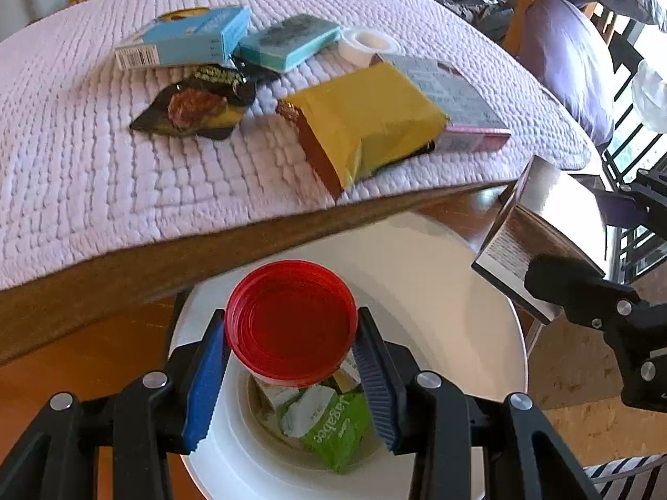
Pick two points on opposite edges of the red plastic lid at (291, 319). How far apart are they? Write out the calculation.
True size ≈ 4.6 cm
Opposite edges: (291, 259), (291, 387)
Size in the image = 387 - 259 = 128 px
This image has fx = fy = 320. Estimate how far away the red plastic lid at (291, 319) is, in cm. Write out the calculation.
Distance = focal length * true size / size in the image = 320 * 4.6 / 128 = 11.5 cm
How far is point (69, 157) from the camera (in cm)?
13.8
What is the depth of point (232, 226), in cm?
13.2
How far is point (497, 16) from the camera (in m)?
0.889
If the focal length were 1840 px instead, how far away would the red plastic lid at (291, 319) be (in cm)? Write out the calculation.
Distance = focal length * true size / size in the image = 1840 * 4.6 / 128 = 66.1 cm
